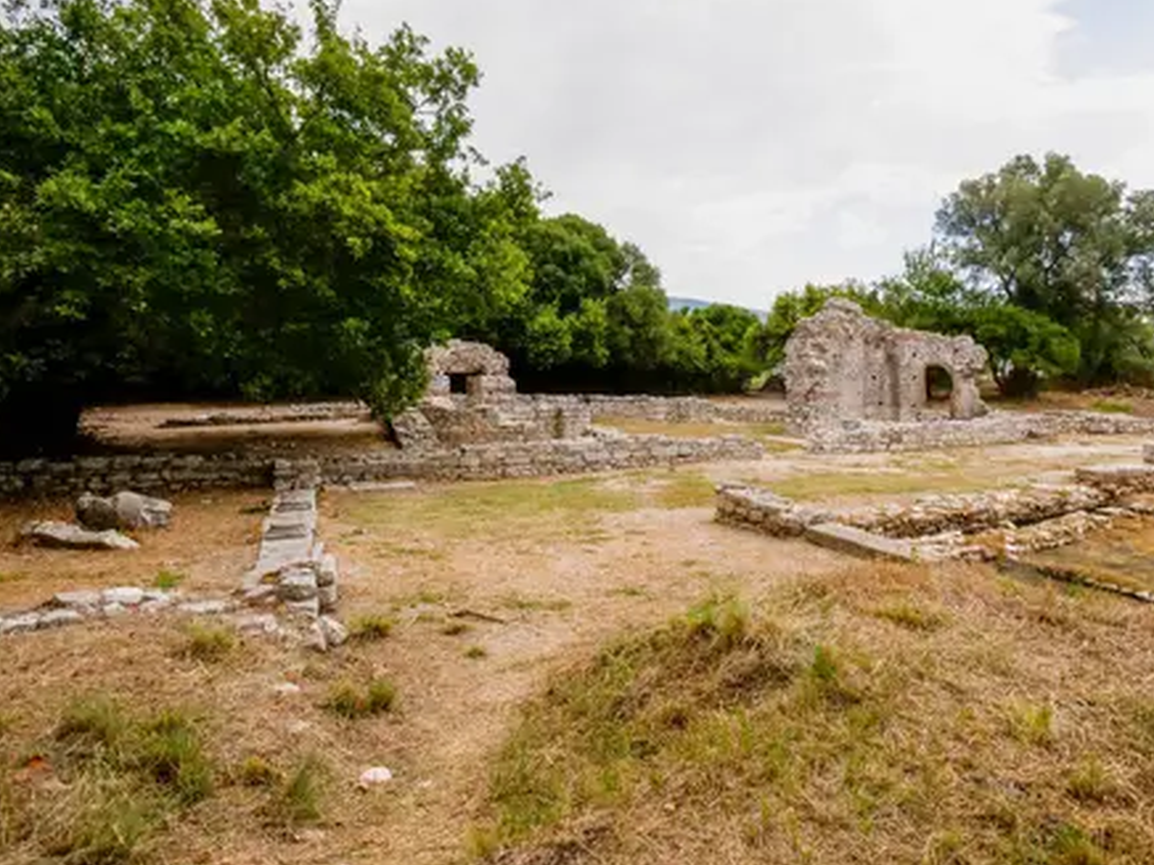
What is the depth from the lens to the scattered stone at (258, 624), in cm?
469.1
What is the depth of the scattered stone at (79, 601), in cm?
490.4
